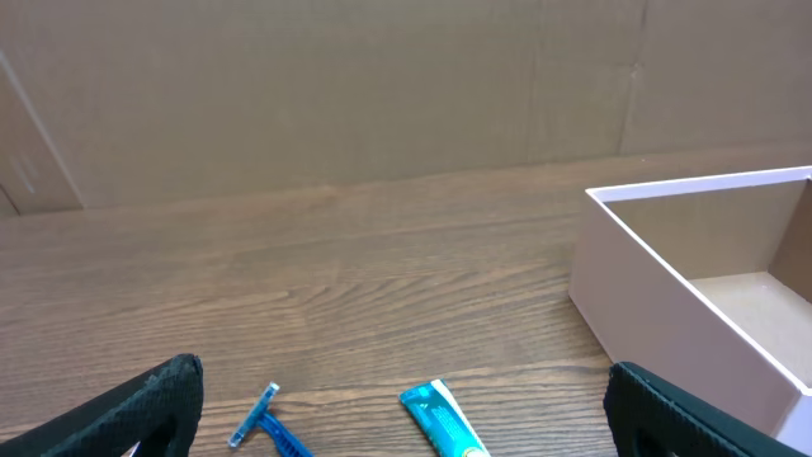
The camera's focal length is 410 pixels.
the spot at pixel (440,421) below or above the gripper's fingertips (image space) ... Below
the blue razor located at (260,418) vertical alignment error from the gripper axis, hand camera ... Down: 158mm
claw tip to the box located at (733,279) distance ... 396mm
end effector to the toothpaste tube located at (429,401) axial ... 122mm
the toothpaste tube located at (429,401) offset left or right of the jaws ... Right: 15mm
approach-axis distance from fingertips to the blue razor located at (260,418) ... 116mm
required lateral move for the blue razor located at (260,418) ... Left
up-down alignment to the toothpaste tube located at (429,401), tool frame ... Down: 148mm
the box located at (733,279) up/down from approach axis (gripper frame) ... Down: 128mm
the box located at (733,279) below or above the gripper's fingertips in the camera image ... Above
